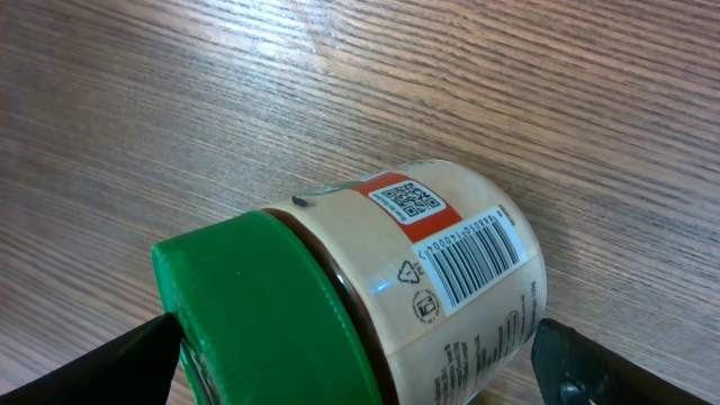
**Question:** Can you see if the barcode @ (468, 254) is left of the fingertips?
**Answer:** No

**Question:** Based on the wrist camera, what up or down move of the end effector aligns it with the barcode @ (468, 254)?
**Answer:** Up by 2.2 centimetres

